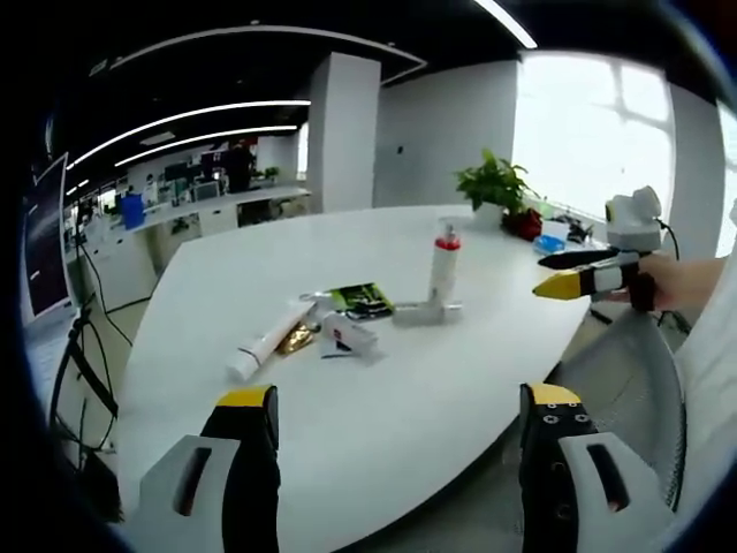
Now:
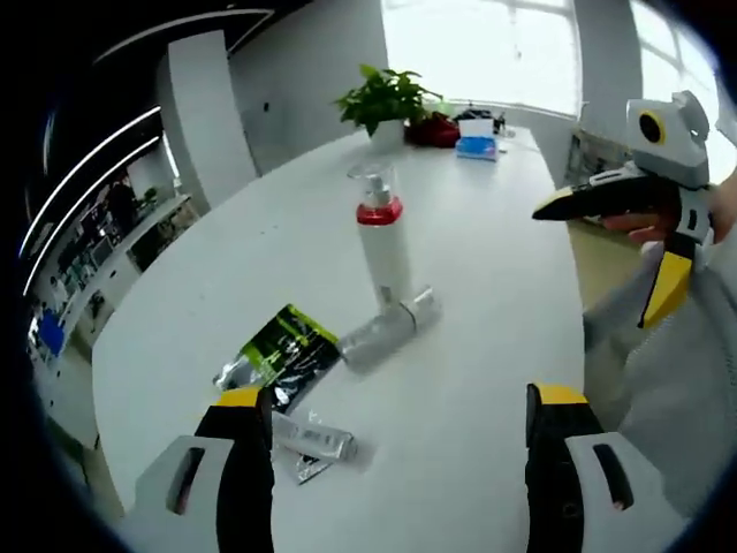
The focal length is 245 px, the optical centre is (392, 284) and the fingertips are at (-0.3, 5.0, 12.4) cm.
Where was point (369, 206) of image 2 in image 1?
[443, 240]
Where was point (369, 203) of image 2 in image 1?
[442, 237]
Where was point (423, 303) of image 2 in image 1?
[454, 309]
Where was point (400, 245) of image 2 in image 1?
[451, 266]
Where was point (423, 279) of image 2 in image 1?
[460, 297]
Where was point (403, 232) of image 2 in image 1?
[456, 259]
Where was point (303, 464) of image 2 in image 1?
[336, 350]
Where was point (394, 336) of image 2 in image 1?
[428, 315]
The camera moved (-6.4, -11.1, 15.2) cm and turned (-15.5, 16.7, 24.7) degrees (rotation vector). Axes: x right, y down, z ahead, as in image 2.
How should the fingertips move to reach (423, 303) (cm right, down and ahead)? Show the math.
In image 1: (454, 309)
Lens distortion: small
With the camera's turn undone = (454, 309) rotated by (15.5, -16.7, -24.7) degrees = (374, 231)
Disparity in y = 231 − 303 = -72 px
Pixels from centre = 231 − 284 = -53 px
Depth = (focal length × move down − pixels from centre × move ahead) ÷ disparity = (245 × (-11.1) − (-53) × 15.2) ÷ (-72) = (-2719.5 − (-805.6)) ÷ (-72) = -1913.9 ÷ (-72) = 26.6 cm
Right of the camera = (x − centre x) × depth ÷ focal length = (423 − 392) × 26.6 ÷ 245 = 3.4 cm
Down from the camera = (y − centre y) × depth ÷ focal length = (303 − 284) × 26.6 ÷ 245 = 2.1 cm
Offset = (right, down, depth) − fingertips = (3.4, 2.1, 26.6) − (-0.3, 5.0, 12.4) = (3.7, -2.9, 14.2) cm
Between the fingers? no
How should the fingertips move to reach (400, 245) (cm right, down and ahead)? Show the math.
In image 1: (451, 266)
Lens distortion: small
With the camera's turn undone = (451, 266) rotated by (15.5, -16.7, -24.7) degrees = (354, 190)
Disparity in y = 190 − 245 = -55 px
Pixels from centre = 190 − 284 = -94 px
Depth = (focal length × move down − pixels from centre × move ahead) ÷ disparity = (245 × (-11.1) − (-94) × 15.2) ÷ (-55) = (-2719.5 − (-1428.8)) ÷ (-55) = -1290.7 ÷ (-55) = 23.5 cm
Right of the camera = (x − centre x) × depth ÷ focal length = (400 − 392) × 23.5 ÷ 245 = 0.8 cm
Down from the camera = (y − centre y) × depth ÷ focal length = (245 − 284) × 23.5 ÷ 245 = -3.7 cm
Offset = (right, down, depth) − fingertips = (0.8, -3.7, 23.5) − (-0.3, 5.0, 12.4) = (1.1, -8.7, 11.1) cm
Between the fingers? no
